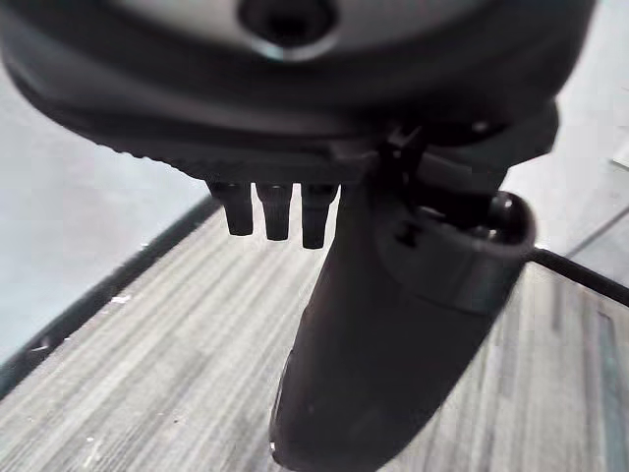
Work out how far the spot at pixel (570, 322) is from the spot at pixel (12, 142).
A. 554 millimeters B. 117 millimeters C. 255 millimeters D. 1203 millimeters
D
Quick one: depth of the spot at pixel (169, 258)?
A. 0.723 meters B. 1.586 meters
A
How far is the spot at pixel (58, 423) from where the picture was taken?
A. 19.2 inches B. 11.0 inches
A
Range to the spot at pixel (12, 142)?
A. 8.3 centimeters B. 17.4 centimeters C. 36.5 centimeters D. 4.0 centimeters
C
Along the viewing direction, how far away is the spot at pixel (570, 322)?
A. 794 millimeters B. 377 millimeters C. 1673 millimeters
A
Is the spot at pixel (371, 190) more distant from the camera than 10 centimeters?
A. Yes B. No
B
